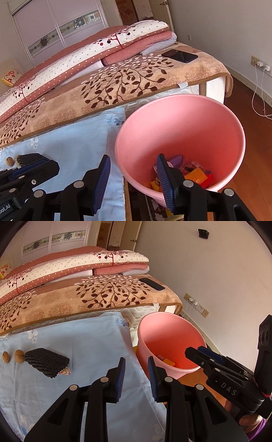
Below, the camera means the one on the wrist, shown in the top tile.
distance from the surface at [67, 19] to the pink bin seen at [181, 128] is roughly 270 cm
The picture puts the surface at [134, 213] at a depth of 46 cm.
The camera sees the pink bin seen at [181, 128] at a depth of 33 cm.
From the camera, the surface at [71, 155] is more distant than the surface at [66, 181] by 5 cm.
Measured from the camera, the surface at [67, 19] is 192 cm away.
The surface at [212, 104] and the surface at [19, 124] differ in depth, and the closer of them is the surface at [212, 104].
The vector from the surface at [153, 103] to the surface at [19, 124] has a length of 65 cm.
